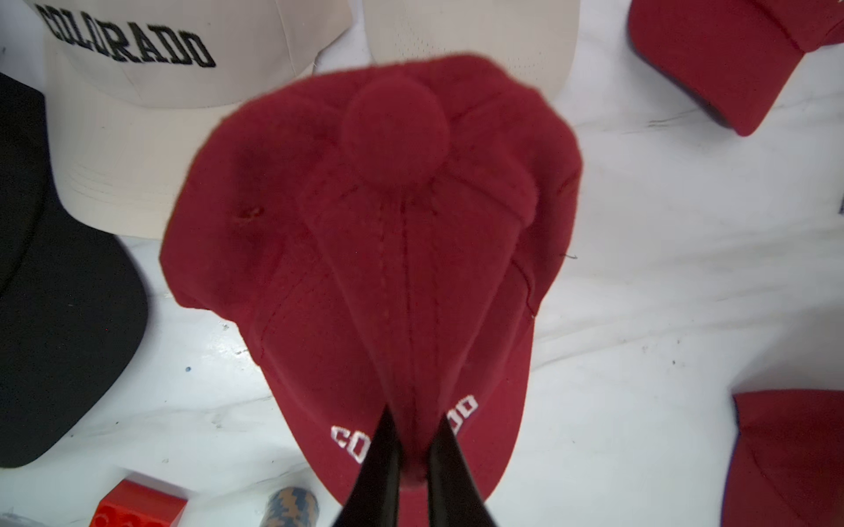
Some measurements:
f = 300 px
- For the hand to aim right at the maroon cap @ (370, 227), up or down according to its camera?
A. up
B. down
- A
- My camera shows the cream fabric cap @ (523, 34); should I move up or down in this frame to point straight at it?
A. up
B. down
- A
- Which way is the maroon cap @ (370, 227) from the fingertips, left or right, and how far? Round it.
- 0.01 m to the left
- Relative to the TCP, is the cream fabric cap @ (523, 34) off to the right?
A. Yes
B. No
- A
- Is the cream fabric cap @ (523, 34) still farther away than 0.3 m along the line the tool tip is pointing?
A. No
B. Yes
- A
